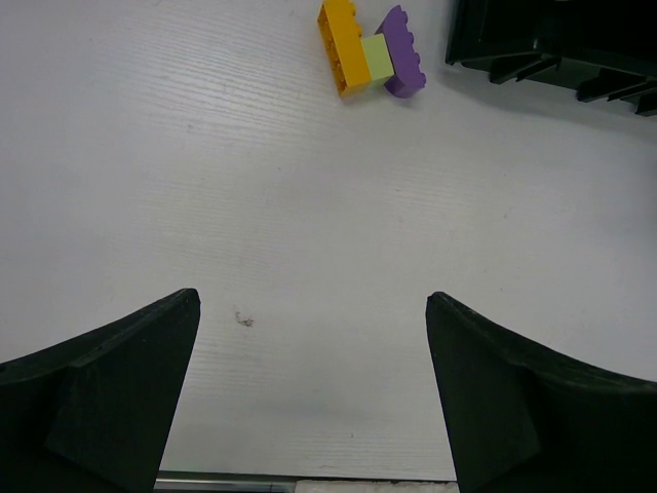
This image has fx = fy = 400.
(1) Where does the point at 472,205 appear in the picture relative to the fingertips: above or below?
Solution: above
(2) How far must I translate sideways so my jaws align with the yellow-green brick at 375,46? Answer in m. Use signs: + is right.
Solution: 0.042
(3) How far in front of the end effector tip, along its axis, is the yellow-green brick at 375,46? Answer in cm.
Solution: 22.7
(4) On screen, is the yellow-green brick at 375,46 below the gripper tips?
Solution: no
